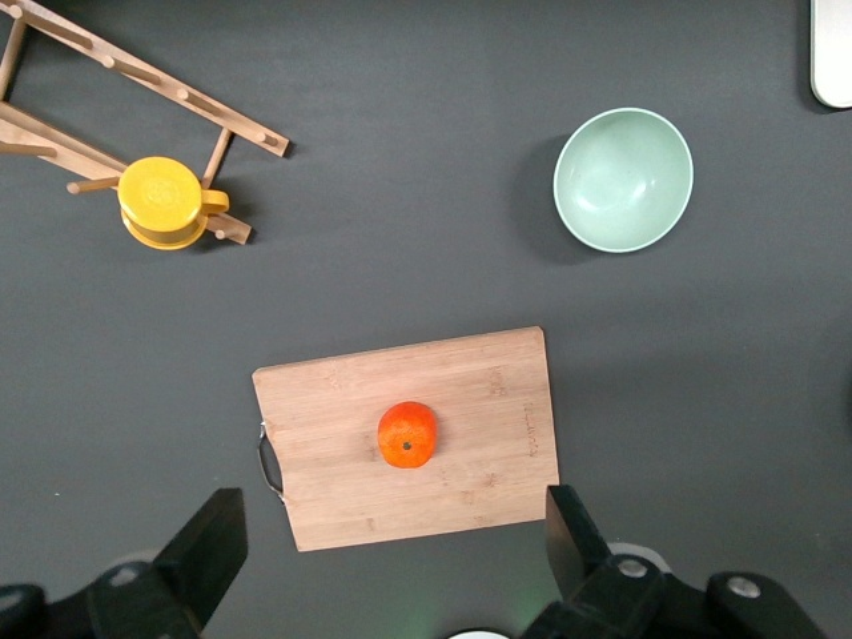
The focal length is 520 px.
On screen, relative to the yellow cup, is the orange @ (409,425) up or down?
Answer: Down
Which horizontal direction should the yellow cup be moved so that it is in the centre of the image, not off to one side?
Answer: Right
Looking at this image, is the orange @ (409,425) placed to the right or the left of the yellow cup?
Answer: Right
